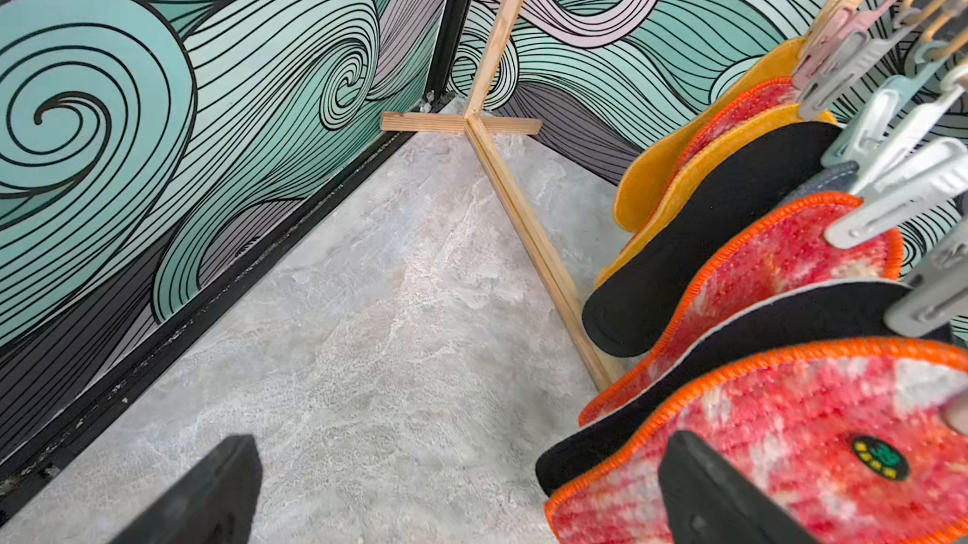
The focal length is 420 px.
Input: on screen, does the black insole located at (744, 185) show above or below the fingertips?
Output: In the picture, the black insole located at (744, 185) is above the fingertips.
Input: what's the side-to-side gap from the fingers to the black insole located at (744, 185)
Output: About 6.4 inches right, I think.
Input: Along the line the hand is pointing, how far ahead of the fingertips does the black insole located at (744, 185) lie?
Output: 6.2 inches more.
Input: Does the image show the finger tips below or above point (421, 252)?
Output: In the image, the finger tips are below point (421, 252).
